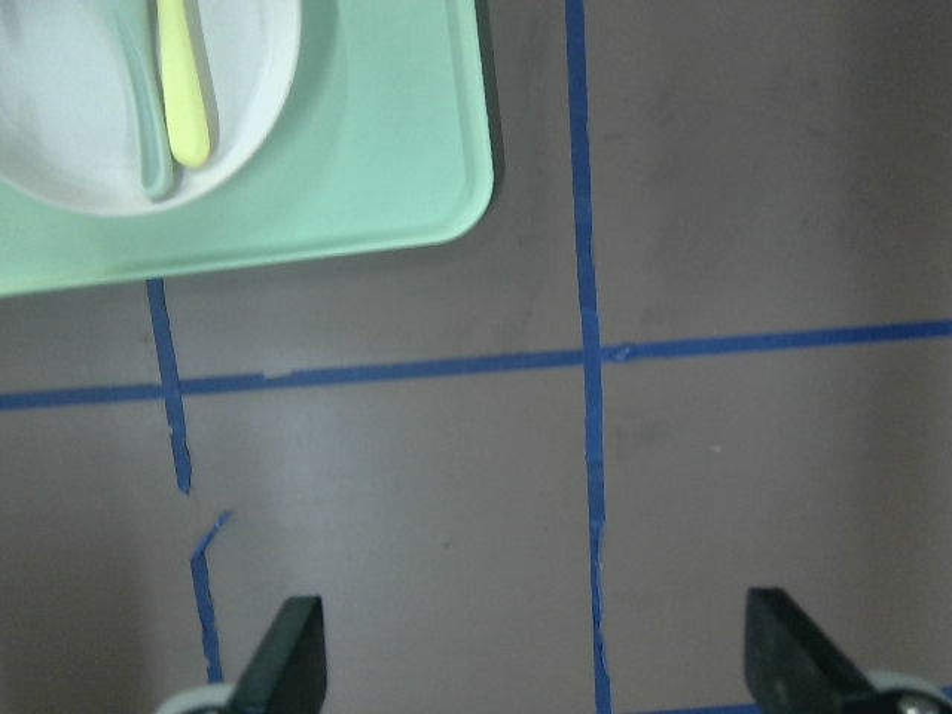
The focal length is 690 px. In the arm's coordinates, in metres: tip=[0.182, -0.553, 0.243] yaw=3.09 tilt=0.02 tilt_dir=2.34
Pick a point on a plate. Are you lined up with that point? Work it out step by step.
Plate: pixel (67, 115)
Where the gripper would land: (495, 407)
Gap right in the image ≈ -0.226 m
Gap up in the image ≈ 0.167 m
Image right, in the arm's axes = (cos(yaw), sin(yaw)) = (cos(3.09), sin(3.09)) = (-0.999, 0.052)
Image up, in the arm's axes = (-sin(yaw), cos(yaw)) = (-0.052, -0.999)
Move = gap right * image right + gap up * image up = -0.226 * (-0.999, 0.052) + 0.167 * (-0.052, -0.999) = (0.217, -0.179) m
Target = tip + move = (0.182, -0.553) + (0.217, -0.179) = (0.399, -0.732) m
Length of the move = sqrt(0.217^2 + (-0.179)^2) = 0.281 m
Lined up (within 0.02 m)? 0.281 >= 0.02, so no
